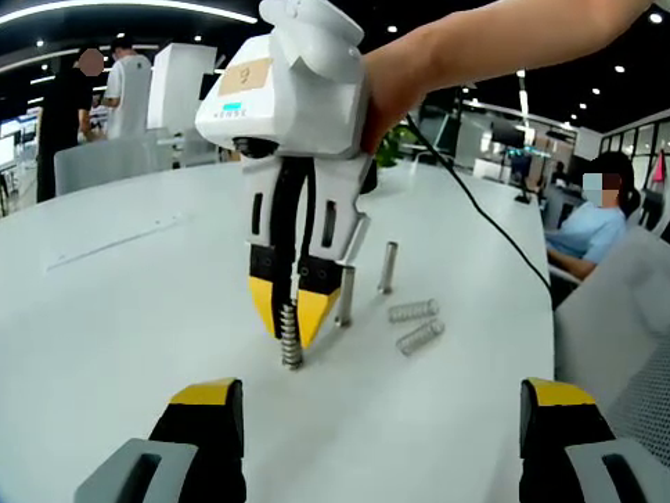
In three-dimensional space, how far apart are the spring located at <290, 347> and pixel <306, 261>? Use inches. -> 2.7 inches.
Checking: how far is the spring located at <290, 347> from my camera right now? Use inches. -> 7.9 inches.
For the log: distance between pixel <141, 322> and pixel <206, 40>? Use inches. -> 252.2 inches.
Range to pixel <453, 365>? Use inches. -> 8.6 inches.
